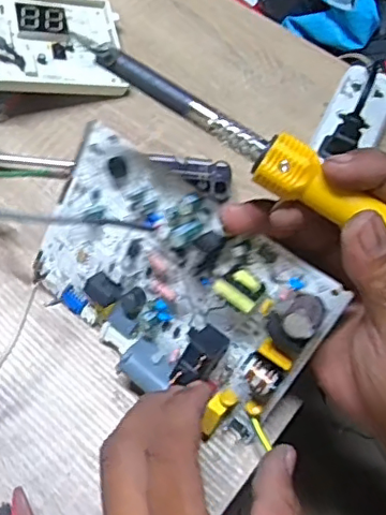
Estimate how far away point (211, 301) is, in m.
0.325
